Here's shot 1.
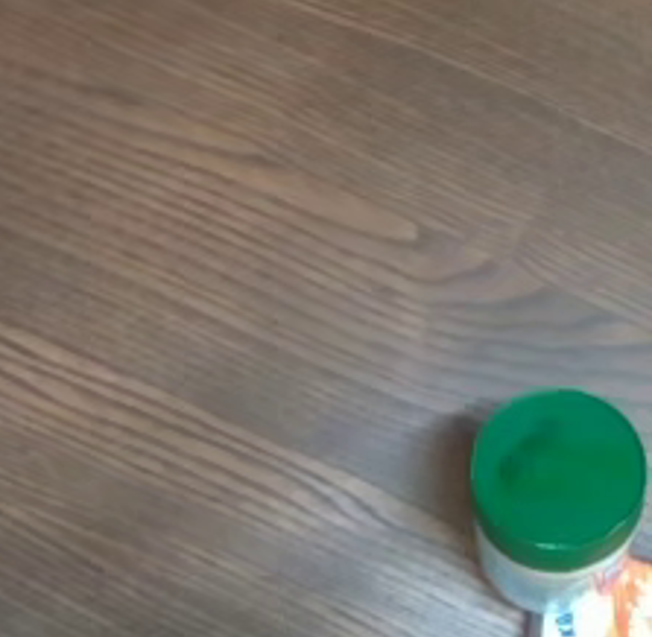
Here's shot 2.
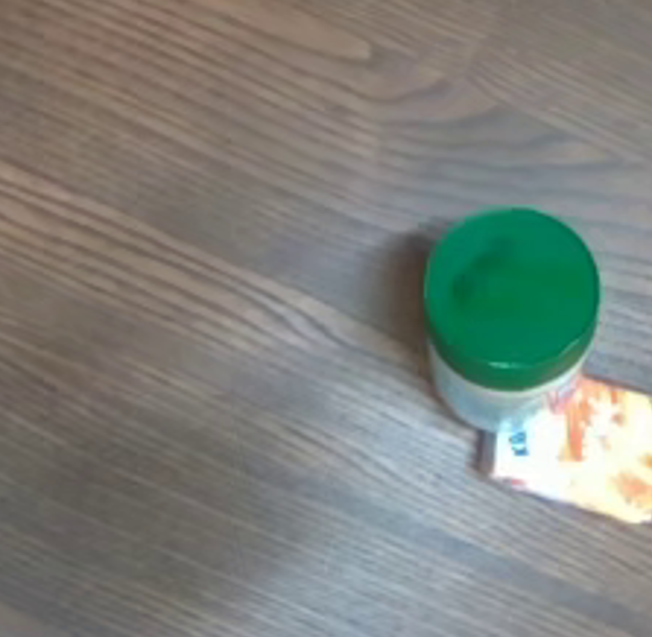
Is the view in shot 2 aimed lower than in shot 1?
Yes
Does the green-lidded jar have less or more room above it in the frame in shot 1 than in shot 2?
More
